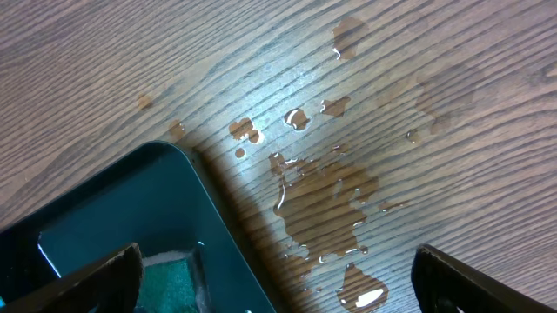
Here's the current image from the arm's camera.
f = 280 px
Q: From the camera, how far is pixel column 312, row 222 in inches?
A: Somewhere near 8.6 inches.
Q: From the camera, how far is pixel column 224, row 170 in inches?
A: Somewhere near 8.7 inches.
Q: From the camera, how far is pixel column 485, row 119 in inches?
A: Somewhere near 7.8 inches.
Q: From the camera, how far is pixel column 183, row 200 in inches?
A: Somewhere near 8.8 inches.
